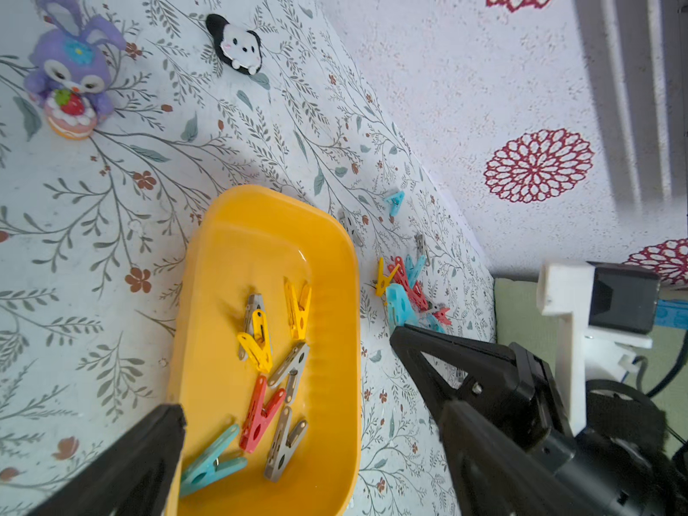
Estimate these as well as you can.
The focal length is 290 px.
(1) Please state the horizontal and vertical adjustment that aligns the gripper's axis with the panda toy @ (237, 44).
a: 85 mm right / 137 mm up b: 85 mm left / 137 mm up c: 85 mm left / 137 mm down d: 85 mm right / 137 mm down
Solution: b: 85 mm left / 137 mm up
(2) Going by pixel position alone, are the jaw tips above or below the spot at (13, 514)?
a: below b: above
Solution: b: above
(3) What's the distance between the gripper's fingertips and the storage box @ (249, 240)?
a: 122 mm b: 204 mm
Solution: b: 204 mm
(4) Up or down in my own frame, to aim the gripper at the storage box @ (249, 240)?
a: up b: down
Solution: b: down
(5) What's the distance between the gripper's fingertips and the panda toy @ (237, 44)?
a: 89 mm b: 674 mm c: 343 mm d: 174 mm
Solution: c: 343 mm
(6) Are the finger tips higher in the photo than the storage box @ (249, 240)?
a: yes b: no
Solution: b: no
